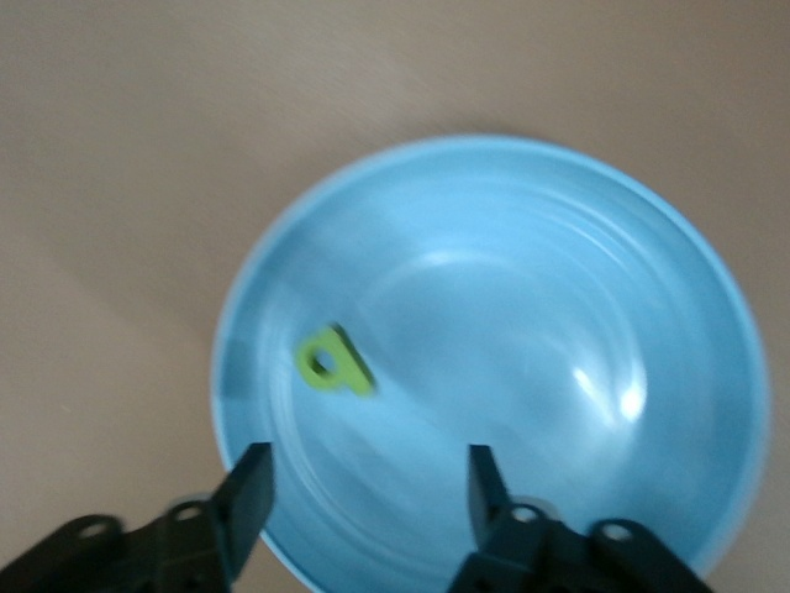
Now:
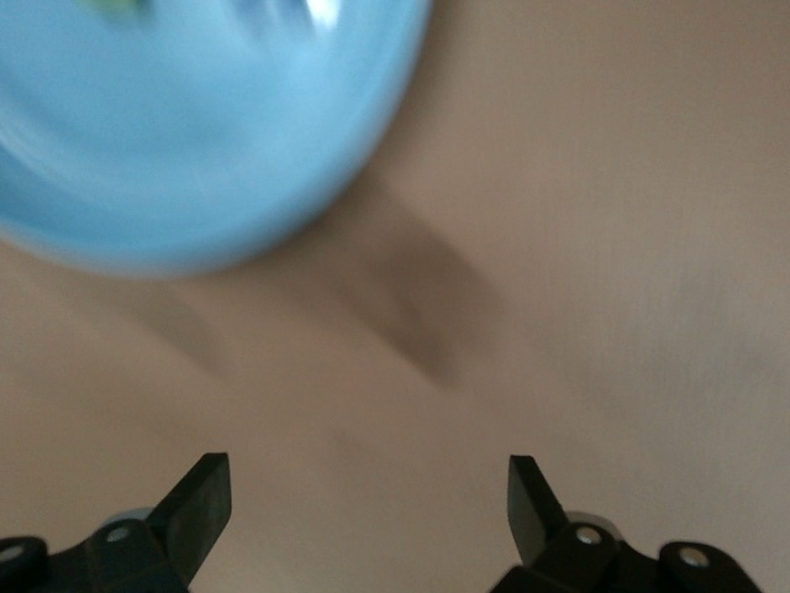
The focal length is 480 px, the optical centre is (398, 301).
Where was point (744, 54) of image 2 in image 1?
out of view
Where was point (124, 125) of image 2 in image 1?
[420, 494]
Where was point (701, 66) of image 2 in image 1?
out of view
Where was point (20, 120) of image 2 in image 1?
[333, 483]
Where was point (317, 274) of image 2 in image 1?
out of view
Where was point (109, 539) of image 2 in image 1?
on the gripper
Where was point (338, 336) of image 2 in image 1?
out of view
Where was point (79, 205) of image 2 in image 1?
[372, 554]
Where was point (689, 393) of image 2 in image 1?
out of view
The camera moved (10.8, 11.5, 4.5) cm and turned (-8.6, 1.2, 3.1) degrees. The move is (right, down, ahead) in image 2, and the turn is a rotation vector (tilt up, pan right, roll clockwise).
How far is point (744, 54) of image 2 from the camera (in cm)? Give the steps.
In image 1: out of view, so can't triangulate
Depth by eye ≈ 15.2 cm
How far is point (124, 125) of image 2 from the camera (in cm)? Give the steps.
In image 1: (420, 494)
Lens distortion: small
Corrected for the turn = (420, 494) rotated by (8.6, -1.2, -3.1) degrees = (417, 413)
Disparity in x = 417 − 124 = 293 px
Pixels from centre = 417 − 398 = 19 px
Depth = (focal length × move right − pixels from centre × move ahead) / disparity = (480 × 10.8 − 19 × 4.5) / 293 = (5184 − 85.5) / 293 = 5098.5 / 293 = 17.4 cm
